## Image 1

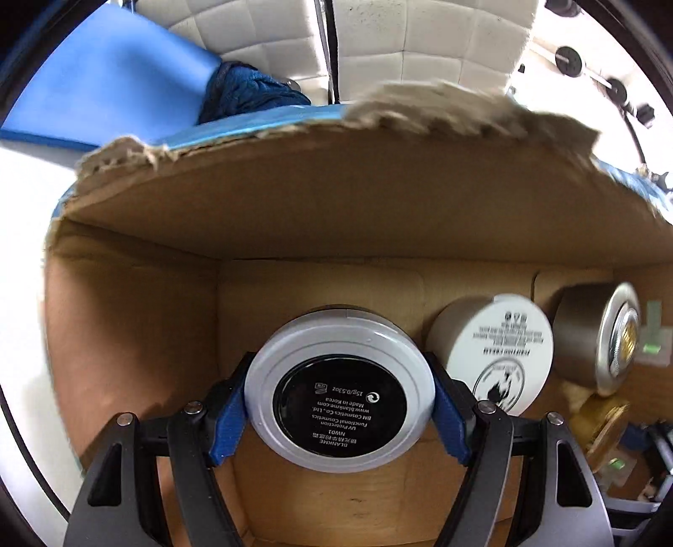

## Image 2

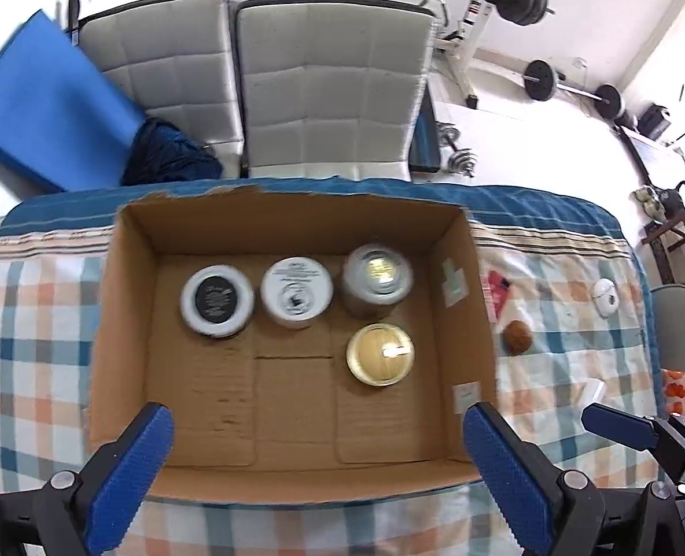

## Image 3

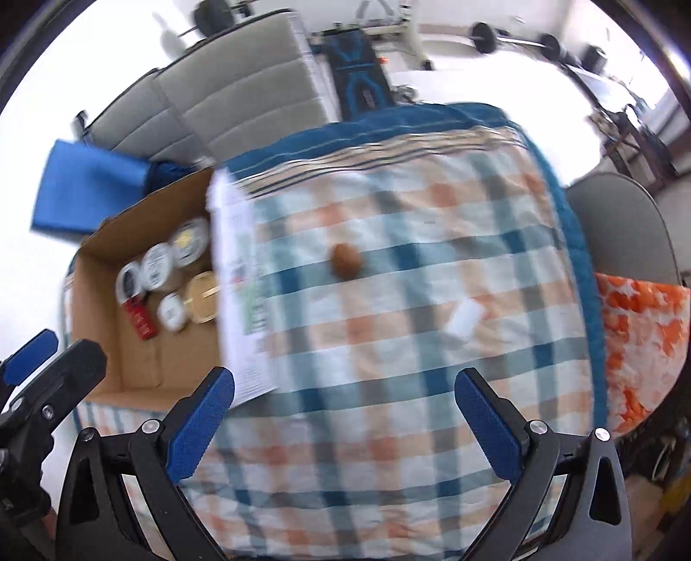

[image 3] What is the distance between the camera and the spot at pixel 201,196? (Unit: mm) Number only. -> 270
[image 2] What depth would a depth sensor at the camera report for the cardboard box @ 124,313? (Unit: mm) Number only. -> 271
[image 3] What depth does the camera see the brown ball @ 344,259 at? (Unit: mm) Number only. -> 286
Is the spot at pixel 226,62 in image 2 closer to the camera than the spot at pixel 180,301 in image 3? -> No
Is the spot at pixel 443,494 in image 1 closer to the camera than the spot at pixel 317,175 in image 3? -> Yes
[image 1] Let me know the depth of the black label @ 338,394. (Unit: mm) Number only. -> 85
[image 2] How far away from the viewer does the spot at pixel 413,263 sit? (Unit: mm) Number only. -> 400
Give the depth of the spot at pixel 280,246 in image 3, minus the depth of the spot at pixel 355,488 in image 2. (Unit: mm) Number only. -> 83
